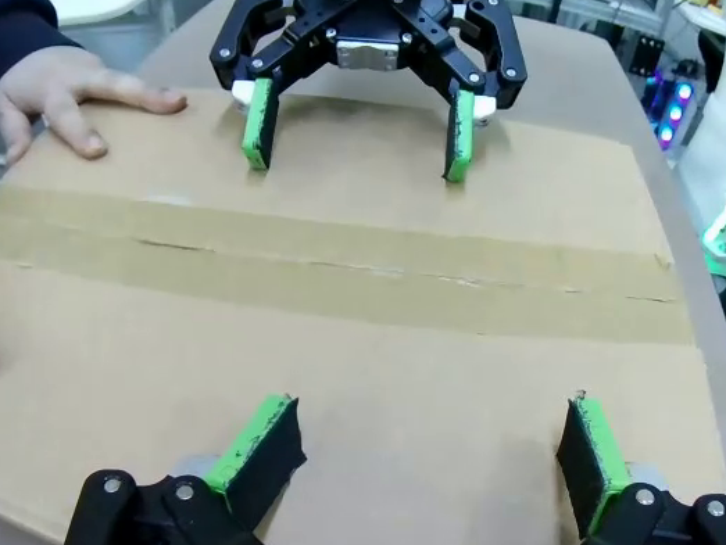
(1) Which is farther from the spot the photo was taken from, pixel 221,204 or pixel 503,354?
Solution: pixel 221,204
(2) What's nearer the camera in this picture, pixel 701,133 or pixel 139,89?
Solution: pixel 139,89
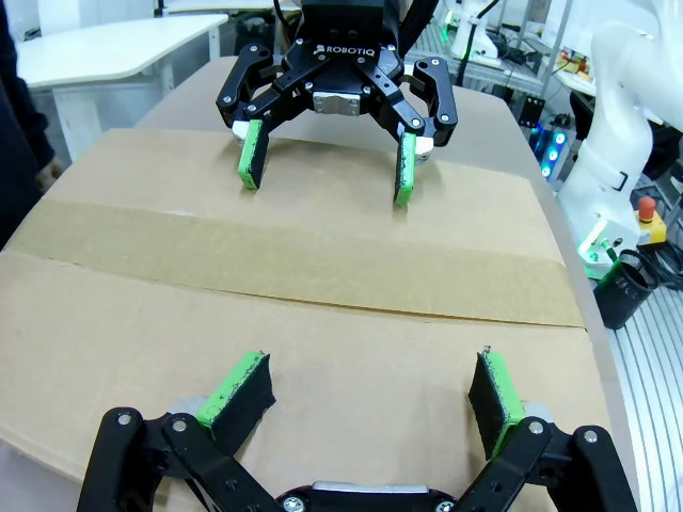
(3) Which is farther from the spot the photo was taken from, pixel 35,64 or pixel 62,374?
Solution: pixel 35,64
(4) What's nearer the camera in this picture, pixel 476,389 or pixel 465,32?
Solution: pixel 476,389
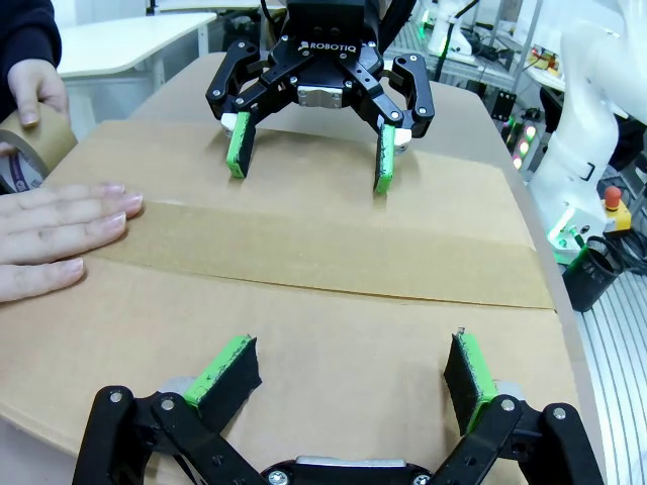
(5) Which is farther from the spot the photo was taken from, pixel 229,389 or pixel 335,180?
Solution: pixel 335,180
(6) What's nearer the camera in this picture, pixel 291,440 or pixel 141,185?
Solution: pixel 291,440
